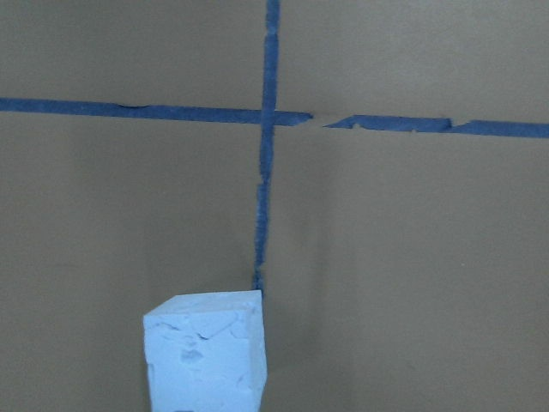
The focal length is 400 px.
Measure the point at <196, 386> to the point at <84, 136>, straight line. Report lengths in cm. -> 19.1cm.
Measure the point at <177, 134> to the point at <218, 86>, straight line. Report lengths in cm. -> 4.5cm.
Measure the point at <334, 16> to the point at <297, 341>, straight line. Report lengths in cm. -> 22.9cm.
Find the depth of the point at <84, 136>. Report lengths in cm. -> 28.8cm.
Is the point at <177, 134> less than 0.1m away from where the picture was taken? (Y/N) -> N.
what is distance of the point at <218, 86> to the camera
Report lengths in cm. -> 28.3cm.
